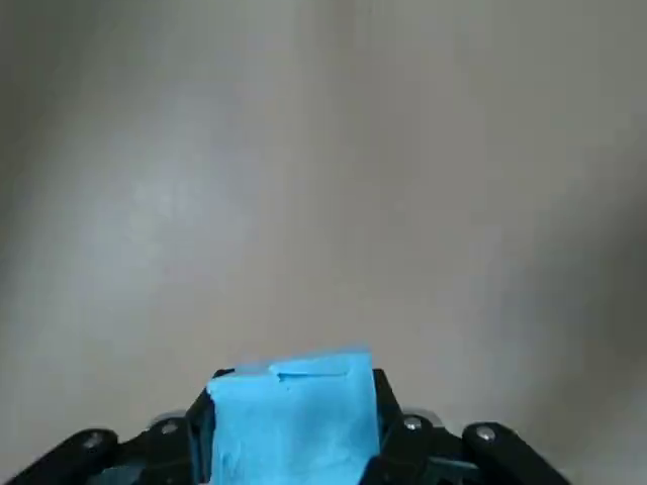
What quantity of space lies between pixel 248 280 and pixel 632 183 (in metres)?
0.360

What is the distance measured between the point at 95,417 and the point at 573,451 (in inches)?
20.19

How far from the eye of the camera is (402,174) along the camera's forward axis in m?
0.360

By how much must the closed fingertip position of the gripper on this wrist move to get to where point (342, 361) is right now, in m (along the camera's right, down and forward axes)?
(0.014, -0.015, -0.022)

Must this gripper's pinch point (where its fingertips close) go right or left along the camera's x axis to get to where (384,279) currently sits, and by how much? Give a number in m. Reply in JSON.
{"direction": "right", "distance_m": 0.066}

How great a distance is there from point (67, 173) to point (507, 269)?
450mm

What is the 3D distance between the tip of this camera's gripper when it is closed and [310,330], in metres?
0.243

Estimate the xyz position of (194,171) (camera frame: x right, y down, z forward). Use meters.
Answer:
(-0.128, -0.072, 0.385)

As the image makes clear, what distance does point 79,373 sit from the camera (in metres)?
0.440

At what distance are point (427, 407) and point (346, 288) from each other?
14.7 cm

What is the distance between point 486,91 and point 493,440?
32.0 cm

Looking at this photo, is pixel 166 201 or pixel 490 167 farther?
pixel 166 201

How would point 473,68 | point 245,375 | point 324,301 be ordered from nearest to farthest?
point 245,375
point 473,68
point 324,301

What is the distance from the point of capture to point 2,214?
0.421 m

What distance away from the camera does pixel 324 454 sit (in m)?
0.125

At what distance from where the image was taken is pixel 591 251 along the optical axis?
13.75 inches

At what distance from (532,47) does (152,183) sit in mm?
371

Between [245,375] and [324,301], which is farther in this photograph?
[324,301]

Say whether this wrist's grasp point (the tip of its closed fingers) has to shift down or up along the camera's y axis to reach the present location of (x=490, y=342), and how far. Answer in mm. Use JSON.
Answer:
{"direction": "down", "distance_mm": 39}

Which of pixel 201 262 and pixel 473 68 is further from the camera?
pixel 201 262

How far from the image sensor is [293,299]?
1.290 feet

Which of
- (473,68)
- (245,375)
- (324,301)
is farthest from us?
(324,301)

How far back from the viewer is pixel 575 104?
0.332 m

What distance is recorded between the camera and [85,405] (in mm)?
446

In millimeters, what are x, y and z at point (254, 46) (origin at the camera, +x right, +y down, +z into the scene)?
(-65, -182, 359)

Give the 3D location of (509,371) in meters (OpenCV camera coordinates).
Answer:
(0.178, 0.123, 0.377)

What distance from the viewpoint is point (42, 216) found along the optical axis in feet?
1.361
